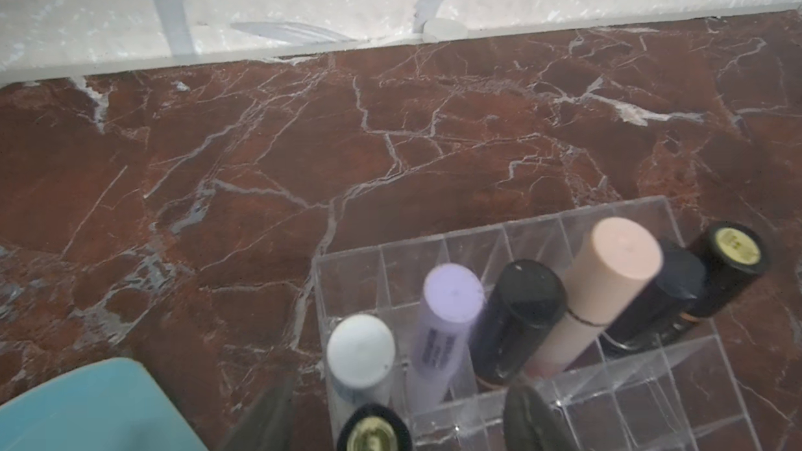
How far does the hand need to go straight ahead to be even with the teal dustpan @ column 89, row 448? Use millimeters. That'd be 44 millimeters.
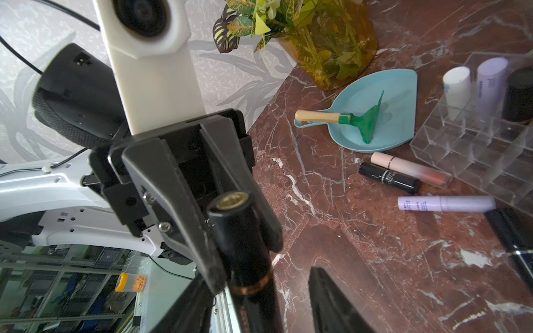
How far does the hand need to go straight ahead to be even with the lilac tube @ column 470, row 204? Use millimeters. That'd be 103 millimeters.
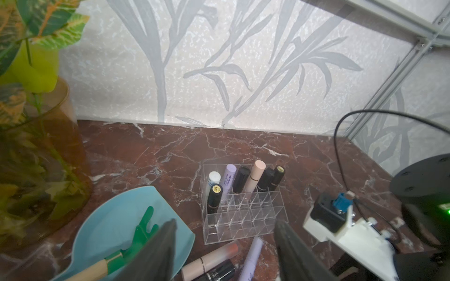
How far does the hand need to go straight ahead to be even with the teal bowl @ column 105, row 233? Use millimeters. That'd be 86 millimeters.
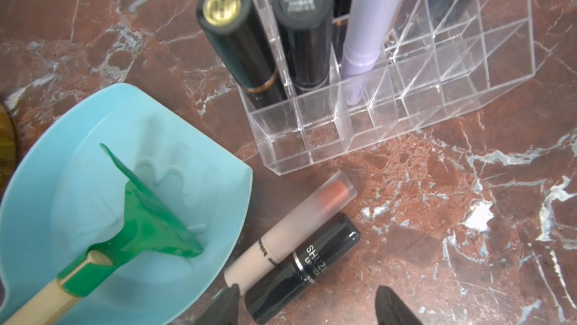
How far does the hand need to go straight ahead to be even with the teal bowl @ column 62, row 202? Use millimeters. That'd be 66 millimeters.
